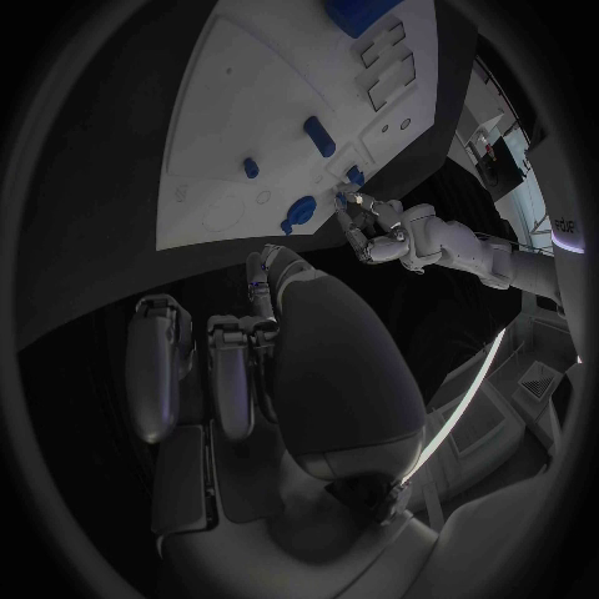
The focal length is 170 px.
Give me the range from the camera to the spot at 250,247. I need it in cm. Approximately 34.0 cm.
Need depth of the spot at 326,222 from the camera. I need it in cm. Approximately 44.7 cm.
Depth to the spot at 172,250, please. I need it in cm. Approximately 20.0 cm.
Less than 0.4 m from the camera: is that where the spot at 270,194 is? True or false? True.
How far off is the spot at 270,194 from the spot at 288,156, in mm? Approximately 66 mm.
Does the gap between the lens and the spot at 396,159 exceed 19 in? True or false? False.
